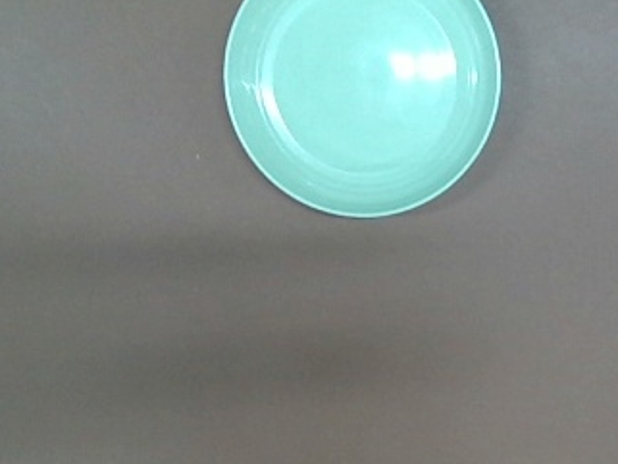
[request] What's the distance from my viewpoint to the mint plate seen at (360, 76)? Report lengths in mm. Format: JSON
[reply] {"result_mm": 557}
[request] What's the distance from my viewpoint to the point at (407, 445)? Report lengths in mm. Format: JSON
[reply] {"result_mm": 594}
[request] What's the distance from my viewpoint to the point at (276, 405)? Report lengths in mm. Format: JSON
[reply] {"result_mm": 609}
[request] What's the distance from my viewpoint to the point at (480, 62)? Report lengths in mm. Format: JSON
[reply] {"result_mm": 531}
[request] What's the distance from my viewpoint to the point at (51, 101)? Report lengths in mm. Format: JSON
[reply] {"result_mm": 606}
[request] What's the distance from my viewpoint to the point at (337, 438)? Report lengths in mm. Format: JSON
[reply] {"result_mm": 604}
